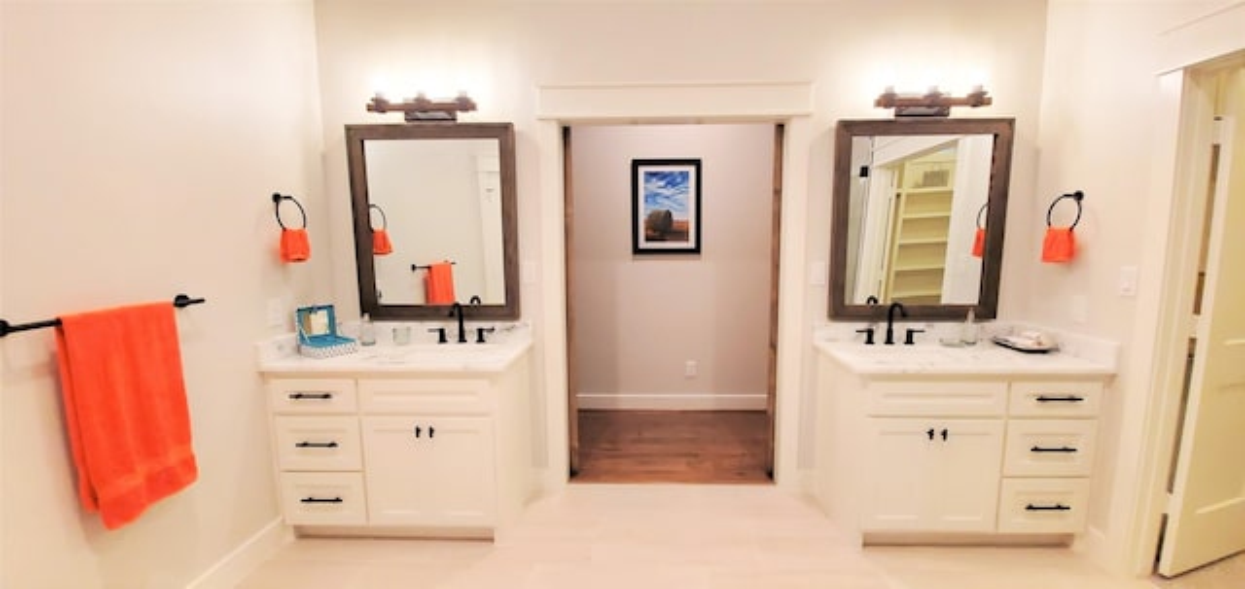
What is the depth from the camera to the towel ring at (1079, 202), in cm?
227.3
